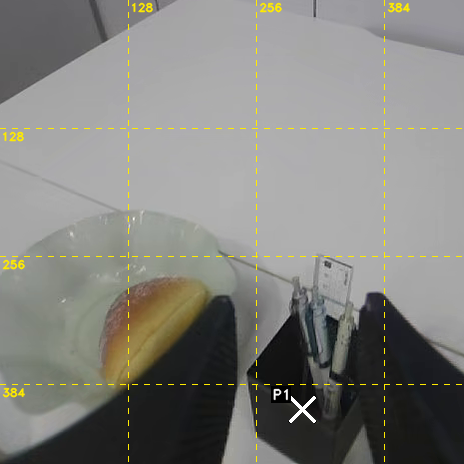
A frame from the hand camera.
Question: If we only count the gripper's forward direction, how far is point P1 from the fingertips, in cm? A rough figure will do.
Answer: 14 cm

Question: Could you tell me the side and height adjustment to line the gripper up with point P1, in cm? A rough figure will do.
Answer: 1 cm right / 18 cm down

